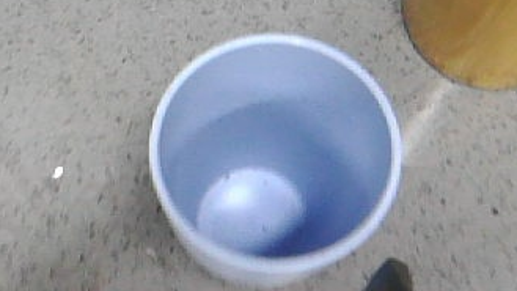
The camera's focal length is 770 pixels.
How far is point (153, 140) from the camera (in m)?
0.23
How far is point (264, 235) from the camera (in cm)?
33.5
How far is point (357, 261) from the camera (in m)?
0.33
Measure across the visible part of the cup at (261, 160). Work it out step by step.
Physical size ≈ 7.7 cm
Edge pixels: (163, 210), (385, 99)
Size in the image = sqrt((385 - 163)^2 + (210 - 99)^2) = 248 px
